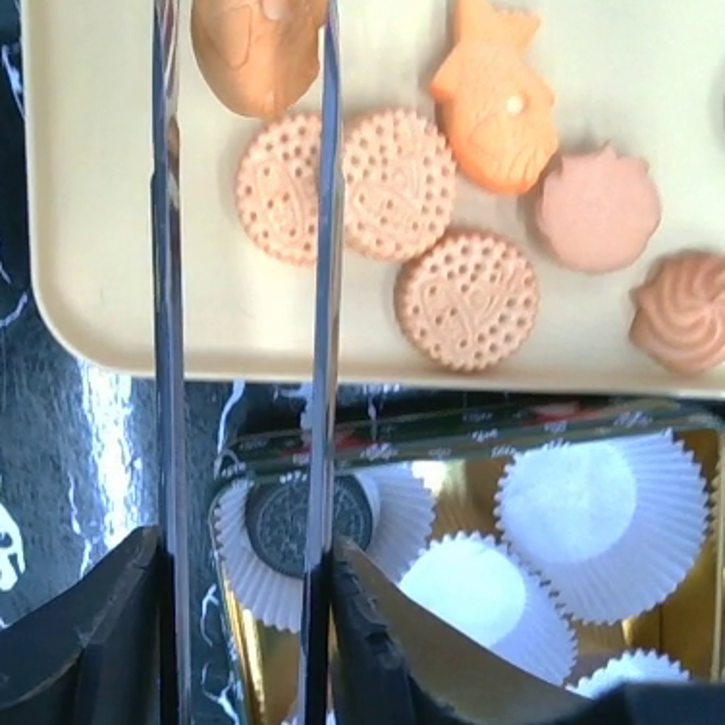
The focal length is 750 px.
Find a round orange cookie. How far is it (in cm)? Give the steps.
Pixel: (467, 297)
Endpoints: (415, 344), (525, 257)
Size in pixels = sqrt((525 - 415)^2 + (344 - 257)^2) = 140 px
True size ≈ 4.7 cm
Depth = focal length * true size / size in pixels = 750 * 4.7 / 140 = 25.2 cm
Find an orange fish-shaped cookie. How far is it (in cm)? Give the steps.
Pixel: (496, 103)
Endpoints: (439, 102), (545, 82)
Size in pixels = sqrt((545 - 439)^2 + (102 - 82)^2) = 108 px
True size ≈ 3.4 cm
Depth = focal length * true size / size in pixels = 750 * 3.4 / 108 = 23.6 cm
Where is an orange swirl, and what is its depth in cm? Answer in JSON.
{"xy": [698, 305], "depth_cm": 25.6}
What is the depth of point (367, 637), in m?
0.096
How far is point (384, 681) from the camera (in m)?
0.086
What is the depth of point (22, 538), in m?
0.301
